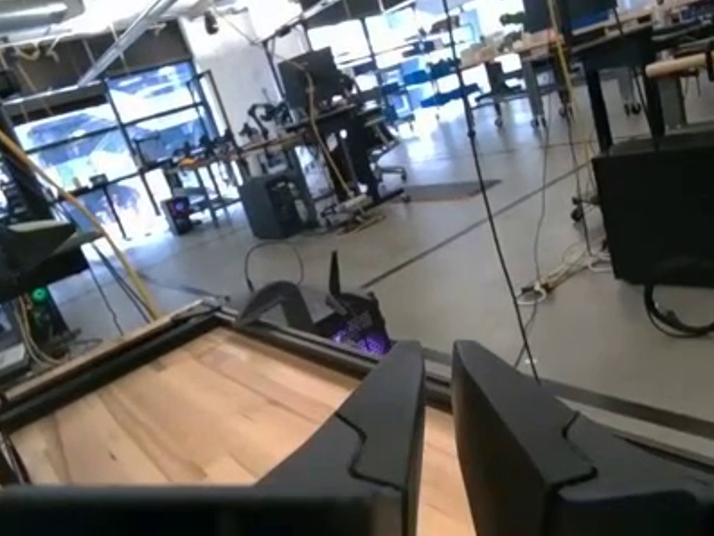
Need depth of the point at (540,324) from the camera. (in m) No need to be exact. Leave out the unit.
2.5

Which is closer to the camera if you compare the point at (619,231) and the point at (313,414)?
point at (313,414)

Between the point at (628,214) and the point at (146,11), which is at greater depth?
point at (146,11)

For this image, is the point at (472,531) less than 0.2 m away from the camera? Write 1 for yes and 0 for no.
0

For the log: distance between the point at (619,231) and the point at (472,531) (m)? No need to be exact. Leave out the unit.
2.2

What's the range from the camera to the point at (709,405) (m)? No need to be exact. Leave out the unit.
1.7

